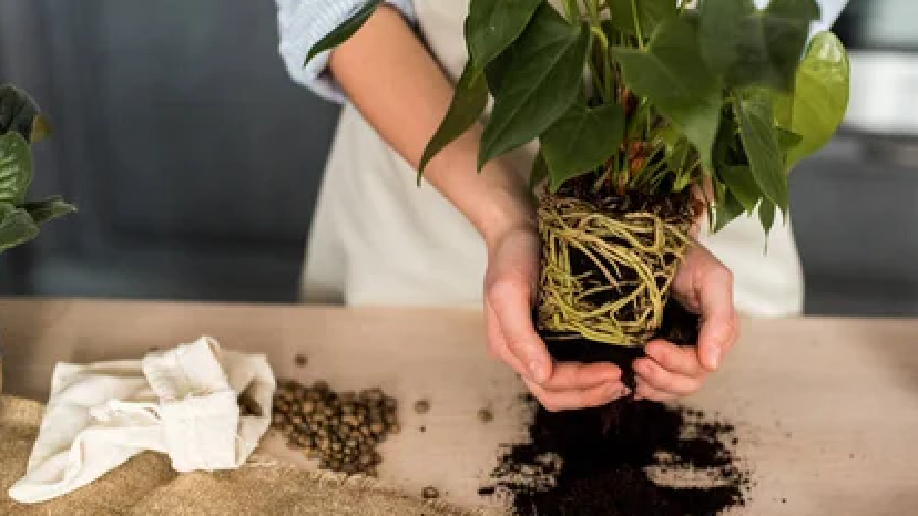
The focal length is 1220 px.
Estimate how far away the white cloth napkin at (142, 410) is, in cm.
82.8
